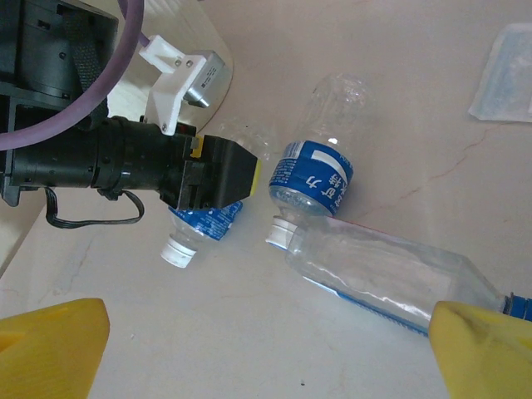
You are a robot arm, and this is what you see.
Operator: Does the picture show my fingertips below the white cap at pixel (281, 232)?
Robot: Yes.
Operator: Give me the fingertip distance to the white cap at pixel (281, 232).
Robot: 0.173 meters.
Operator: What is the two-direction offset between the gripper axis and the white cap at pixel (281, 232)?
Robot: Right 0.011 meters, down 0.071 meters.
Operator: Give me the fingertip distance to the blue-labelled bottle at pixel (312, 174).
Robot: 0.176 meters.
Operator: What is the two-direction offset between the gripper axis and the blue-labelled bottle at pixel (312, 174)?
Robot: Right 0.035 meters, down 0.026 meters.
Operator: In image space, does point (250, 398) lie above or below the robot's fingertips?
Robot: Below.
